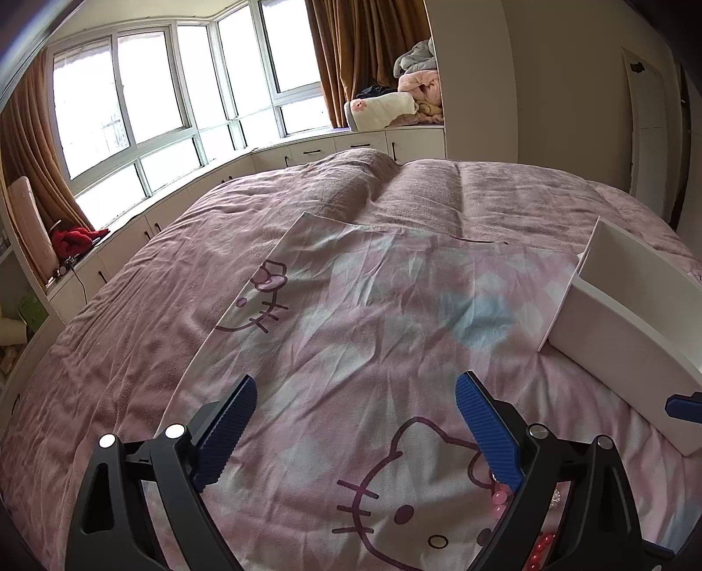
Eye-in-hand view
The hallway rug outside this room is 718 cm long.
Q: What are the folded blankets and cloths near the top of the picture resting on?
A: The ledge on top of the low cabinets
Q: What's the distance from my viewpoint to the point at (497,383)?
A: 21.5 centimetres
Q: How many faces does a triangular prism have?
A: Five faces
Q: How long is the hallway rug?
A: 718 cm
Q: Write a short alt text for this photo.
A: A robot gripper with blue pads reaches over a bed in a room with wide windows and brown curtains.
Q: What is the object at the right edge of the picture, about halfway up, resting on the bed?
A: It is an open, empty white box or bin.
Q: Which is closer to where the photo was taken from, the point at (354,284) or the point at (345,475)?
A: the point at (345,475)
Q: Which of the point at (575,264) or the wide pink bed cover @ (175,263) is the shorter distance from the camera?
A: the point at (575,264)
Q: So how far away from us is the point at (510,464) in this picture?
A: 6.2 centimetres
